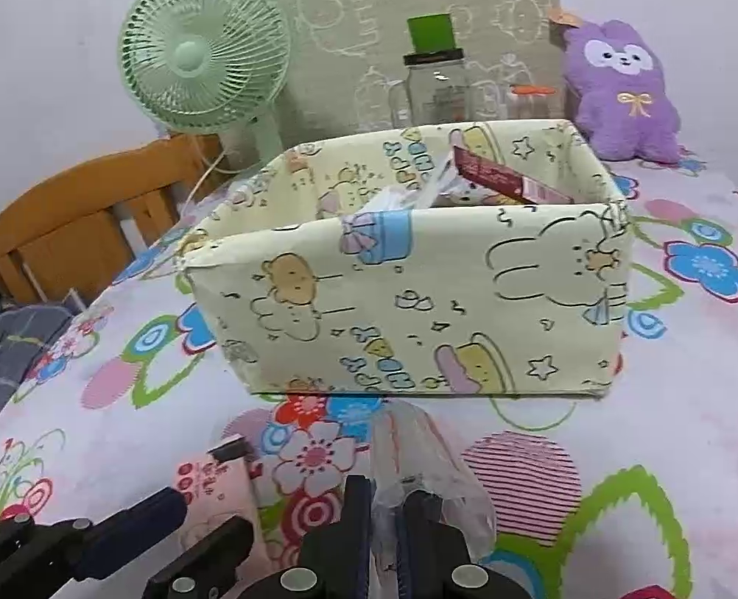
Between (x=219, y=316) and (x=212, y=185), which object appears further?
(x=212, y=185)

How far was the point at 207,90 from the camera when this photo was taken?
1.478ft

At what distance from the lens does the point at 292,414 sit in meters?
0.232

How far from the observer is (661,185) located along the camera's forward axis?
0.394 m

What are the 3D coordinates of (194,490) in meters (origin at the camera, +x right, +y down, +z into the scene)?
(-0.083, 0.087, 0.188)

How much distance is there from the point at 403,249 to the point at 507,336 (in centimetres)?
5.6

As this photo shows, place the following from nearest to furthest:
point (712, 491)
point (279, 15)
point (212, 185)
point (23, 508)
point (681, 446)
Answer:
point (712, 491) < point (681, 446) < point (23, 508) < point (279, 15) < point (212, 185)

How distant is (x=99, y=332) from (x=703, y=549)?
467 millimetres

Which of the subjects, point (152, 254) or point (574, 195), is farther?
point (152, 254)

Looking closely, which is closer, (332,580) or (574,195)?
(332,580)

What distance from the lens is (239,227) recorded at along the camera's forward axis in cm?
24.3

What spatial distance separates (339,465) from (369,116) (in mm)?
587

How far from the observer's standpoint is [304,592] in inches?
2.65

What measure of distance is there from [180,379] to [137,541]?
0.156 m

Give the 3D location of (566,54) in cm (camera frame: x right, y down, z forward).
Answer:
(25.0, -33.4, 49.5)

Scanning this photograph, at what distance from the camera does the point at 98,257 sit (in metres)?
0.885

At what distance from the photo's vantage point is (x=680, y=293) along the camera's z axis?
9.63 inches

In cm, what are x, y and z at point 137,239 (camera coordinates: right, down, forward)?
(-48.4, -14.2, 86.5)

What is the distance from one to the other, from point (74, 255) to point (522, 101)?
95.7 centimetres

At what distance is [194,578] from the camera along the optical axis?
112 mm

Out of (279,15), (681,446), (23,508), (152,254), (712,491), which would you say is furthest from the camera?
(152,254)

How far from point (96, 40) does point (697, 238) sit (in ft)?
3.070

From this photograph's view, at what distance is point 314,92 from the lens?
65.3 centimetres
